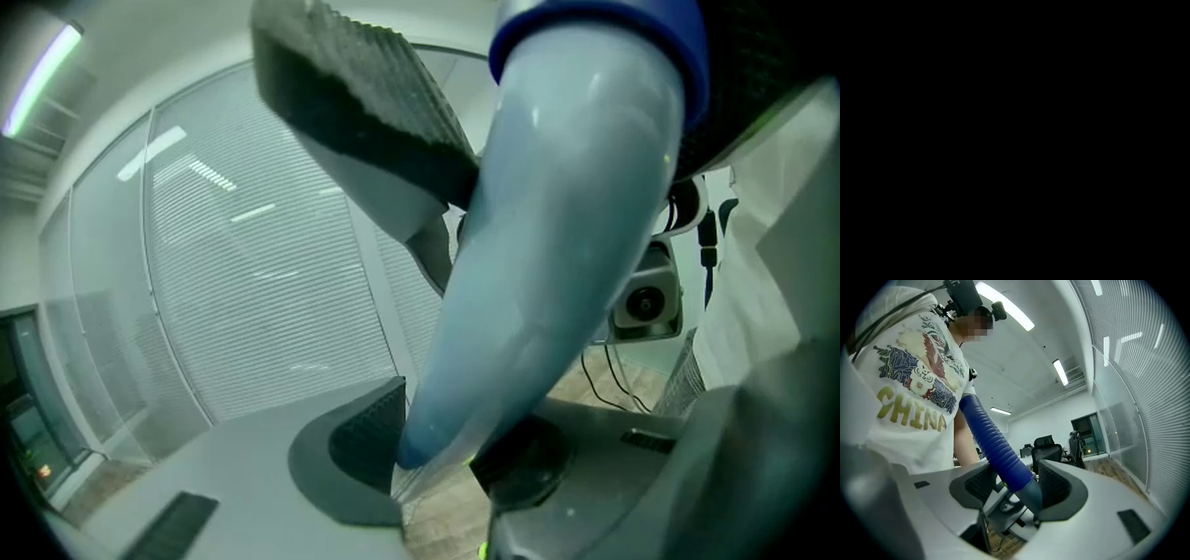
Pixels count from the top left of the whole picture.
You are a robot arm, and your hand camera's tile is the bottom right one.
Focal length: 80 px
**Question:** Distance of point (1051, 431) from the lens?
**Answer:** about 3.99m

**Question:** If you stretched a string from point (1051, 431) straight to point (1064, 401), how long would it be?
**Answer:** about 1.64m

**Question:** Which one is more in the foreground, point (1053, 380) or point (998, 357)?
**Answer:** point (998, 357)

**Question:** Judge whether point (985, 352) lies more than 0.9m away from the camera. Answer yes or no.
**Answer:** yes

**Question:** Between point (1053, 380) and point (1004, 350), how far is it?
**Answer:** about 2.52m

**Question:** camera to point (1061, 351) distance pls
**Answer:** about 2.24m

